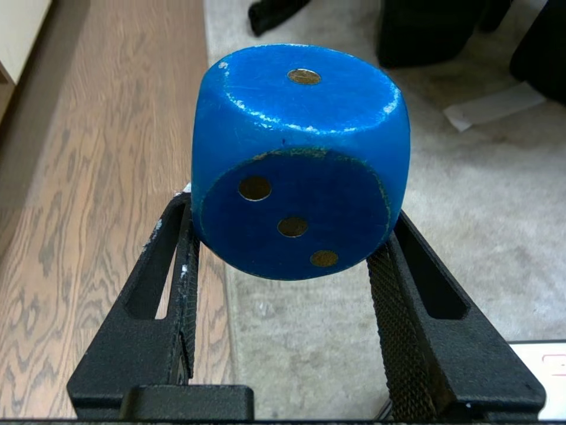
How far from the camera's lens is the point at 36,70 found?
3.415 ft

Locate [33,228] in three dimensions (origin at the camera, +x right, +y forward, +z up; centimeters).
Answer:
(-54.3, 78.7, -3.4)

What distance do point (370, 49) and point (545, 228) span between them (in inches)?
25.40

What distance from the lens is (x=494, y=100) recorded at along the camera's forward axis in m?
1.035

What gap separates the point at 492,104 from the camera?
1.030 metres

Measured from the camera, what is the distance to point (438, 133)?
974 millimetres

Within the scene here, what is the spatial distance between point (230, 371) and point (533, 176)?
2.574 ft

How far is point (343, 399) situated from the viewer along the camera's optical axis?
64.8 centimetres

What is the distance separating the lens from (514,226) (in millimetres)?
846

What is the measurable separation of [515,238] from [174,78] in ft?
2.977

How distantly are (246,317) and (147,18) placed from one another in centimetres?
100.4

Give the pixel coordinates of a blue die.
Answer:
(300,162)

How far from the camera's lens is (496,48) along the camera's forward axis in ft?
3.759

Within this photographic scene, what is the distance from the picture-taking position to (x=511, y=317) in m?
0.740

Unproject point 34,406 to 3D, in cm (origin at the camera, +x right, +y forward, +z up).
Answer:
(-42.8, 61.9, -33.5)

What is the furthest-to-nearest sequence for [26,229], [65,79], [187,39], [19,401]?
[187,39] > [65,79] > [26,229] > [19,401]

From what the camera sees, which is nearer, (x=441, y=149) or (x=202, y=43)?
(x=441, y=149)

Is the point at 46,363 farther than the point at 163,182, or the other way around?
the point at 163,182
